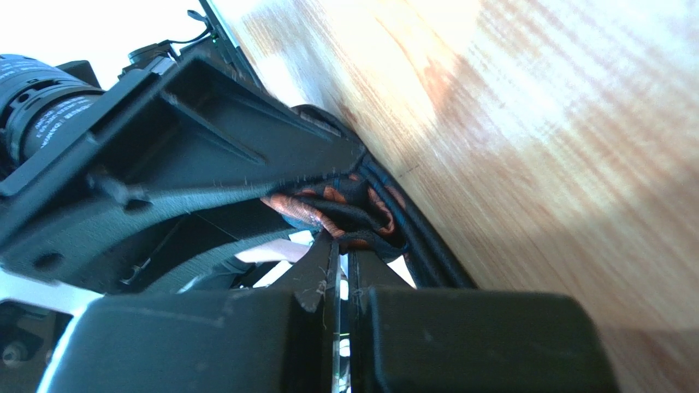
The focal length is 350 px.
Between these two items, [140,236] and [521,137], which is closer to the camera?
[521,137]

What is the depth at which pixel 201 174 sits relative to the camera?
129mm

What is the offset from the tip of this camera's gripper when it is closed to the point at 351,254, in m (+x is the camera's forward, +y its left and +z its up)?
(-0.032, -0.003, -0.002)

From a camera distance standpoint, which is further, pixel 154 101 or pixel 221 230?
pixel 221 230

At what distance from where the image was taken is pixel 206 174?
0.13 m

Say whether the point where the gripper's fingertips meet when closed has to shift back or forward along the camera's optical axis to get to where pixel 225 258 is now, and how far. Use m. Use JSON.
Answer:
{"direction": "forward", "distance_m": 0.019}

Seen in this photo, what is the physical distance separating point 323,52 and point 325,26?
0.050ft

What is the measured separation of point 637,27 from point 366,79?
7.2 cm

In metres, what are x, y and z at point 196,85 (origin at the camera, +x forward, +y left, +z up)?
(0.144, 0.061, 0.045)

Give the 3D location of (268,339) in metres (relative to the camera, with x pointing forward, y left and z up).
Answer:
(0.036, 0.008, -0.015)

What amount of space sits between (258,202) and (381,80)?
0.10 meters

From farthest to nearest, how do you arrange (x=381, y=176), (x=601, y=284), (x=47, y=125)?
(x=47, y=125)
(x=381, y=176)
(x=601, y=284)

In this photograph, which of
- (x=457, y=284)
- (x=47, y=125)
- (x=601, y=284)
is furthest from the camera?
(x=47, y=125)

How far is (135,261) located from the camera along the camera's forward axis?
0.523ft

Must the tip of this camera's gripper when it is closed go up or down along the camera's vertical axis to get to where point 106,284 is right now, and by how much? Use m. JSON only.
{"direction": "down", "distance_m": 0.021}

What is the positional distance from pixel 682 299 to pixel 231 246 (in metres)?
0.15

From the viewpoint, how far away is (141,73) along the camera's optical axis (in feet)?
0.47

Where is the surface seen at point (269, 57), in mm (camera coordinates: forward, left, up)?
(242, 52, 96)

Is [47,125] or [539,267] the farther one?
[47,125]

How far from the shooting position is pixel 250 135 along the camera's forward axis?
0.449ft

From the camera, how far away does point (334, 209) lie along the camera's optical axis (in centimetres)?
12.7

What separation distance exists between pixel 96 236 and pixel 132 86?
60 millimetres

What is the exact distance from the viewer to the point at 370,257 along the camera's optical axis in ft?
0.35

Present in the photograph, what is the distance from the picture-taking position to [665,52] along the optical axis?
30 mm

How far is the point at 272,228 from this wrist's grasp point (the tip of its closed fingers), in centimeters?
3.4

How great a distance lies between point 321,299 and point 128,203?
86 mm

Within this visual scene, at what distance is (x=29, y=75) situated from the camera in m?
0.18
